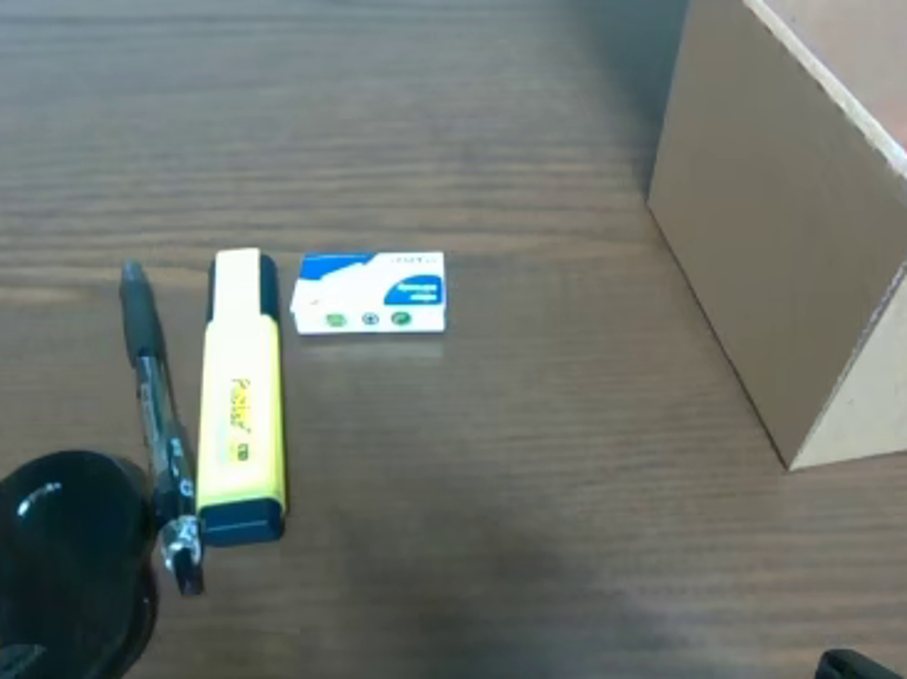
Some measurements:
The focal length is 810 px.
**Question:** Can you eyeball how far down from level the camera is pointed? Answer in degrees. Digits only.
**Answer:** 47

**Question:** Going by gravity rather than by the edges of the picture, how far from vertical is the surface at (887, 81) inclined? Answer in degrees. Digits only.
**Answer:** 1

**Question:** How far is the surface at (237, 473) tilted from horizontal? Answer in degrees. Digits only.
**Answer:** 4

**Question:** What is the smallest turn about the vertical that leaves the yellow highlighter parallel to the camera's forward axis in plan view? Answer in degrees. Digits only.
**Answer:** 9

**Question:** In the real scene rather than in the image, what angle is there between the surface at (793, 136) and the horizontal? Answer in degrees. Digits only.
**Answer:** 89

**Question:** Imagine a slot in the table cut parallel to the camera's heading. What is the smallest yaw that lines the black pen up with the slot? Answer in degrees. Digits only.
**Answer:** 21

